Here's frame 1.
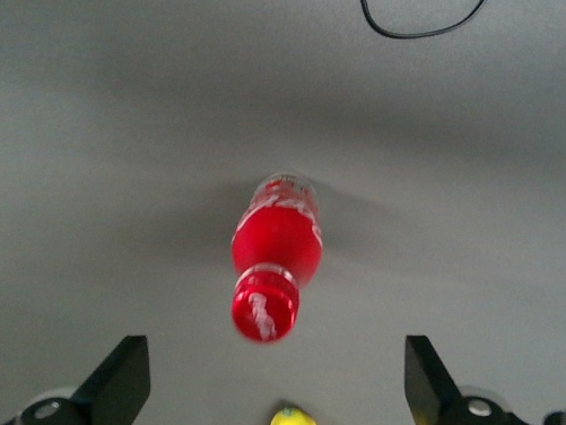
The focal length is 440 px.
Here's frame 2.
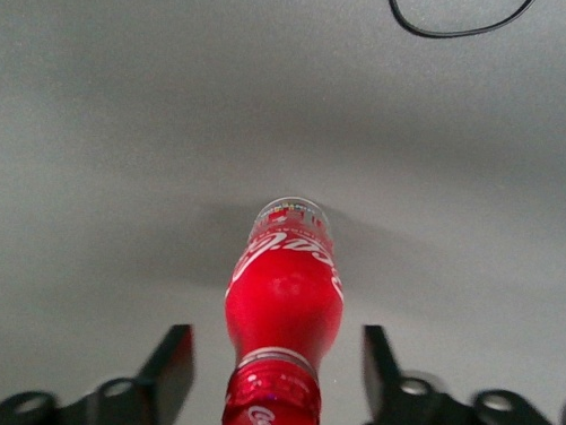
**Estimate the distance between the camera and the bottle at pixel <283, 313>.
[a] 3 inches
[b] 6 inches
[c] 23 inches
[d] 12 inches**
[b] 6 inches

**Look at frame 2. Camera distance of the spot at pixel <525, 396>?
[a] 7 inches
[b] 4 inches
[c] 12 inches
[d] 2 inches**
[c] 12 inches

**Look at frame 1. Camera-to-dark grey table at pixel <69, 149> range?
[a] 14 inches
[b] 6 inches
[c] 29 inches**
[a] 14 inches

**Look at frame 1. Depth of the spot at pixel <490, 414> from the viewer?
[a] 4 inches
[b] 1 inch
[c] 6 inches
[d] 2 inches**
[a] 4 inches

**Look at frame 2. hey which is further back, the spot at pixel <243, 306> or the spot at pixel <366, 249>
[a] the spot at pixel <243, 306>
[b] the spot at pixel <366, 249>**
[b] the spot at pixel <366, 249>

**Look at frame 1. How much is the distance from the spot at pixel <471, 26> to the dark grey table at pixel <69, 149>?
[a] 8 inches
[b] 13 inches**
[b] 13 inches

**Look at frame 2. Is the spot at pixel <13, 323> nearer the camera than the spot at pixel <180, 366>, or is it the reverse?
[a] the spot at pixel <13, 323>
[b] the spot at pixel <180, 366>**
[b] the spot at pixel <180, 366>

